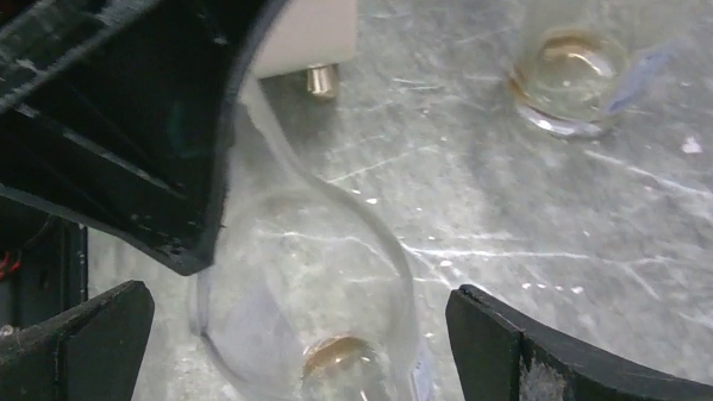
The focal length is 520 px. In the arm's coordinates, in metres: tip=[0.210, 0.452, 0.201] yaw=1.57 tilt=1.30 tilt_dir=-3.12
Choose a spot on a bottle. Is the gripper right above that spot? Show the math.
Bottle: pixel (355, 364)
Where the gripper would land: (341, 386)
Offset right in the picture ≈ 0.009 m
Offset up in the picture ≈ 0.013 m
Picture right, in the arm's axes = (cos(yaw), sin(yaw)) = (cos(1.57), sin(1.57)) = (0.001, 1.000)
Picture up, in the arm's axes = (-sin(yaw), cos(yaw)) = (-1.000, 0.001)
Move = offset right · picture right + offset up · picture up = 0.009 · (0.001, 1.000) + 0.013 · (-1.000, 0.001) = (-0.013, 0.009) m
Goal = tip + move = (0.210, 0.452) + (-0.013, 0.009) = (0.197, 0.461) m
Distance to move = √((-0.013)² + 0.009²) = 0.016 m
Lined up (within 0.02 m)? 0.016 < 0.02, so yes
